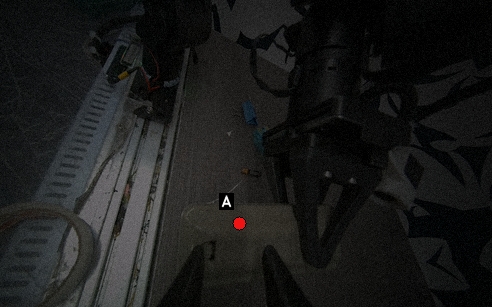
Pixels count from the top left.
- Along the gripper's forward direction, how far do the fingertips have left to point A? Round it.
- 2 cm
